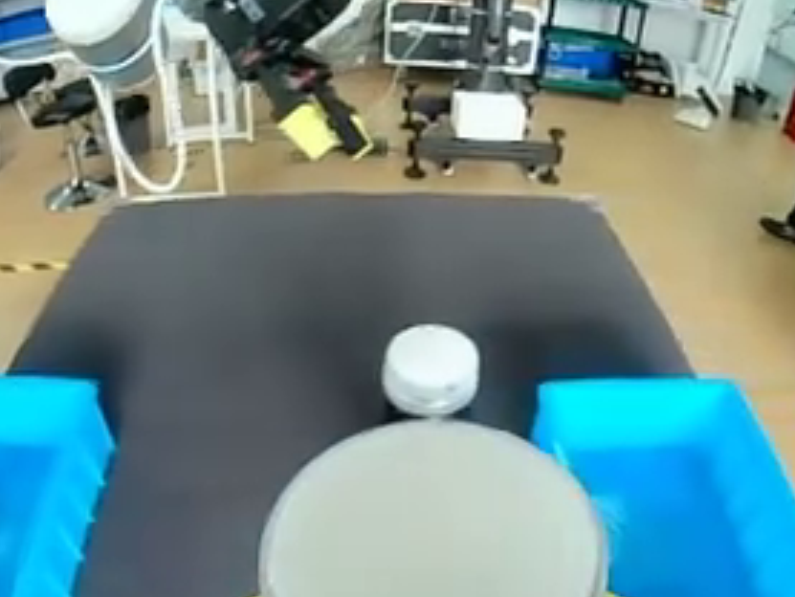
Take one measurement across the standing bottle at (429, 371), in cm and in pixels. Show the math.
Physical span ≈ 4.1 cm
Edge pixels: (383, 371), (480, 371)
Apparent span = 480 - 383 = 97 px
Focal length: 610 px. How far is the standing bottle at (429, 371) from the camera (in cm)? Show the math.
Depth = focal length * physical span / apparent span = 610 * 4.1 / 97 = 25.8 cm
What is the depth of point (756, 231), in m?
2.50
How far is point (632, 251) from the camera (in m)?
2.23
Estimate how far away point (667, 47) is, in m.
4.00
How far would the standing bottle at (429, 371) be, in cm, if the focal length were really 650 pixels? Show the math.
Depth = focal length * physical span / apparent span = 650 * 4.1 / 97 = 27.5 cm
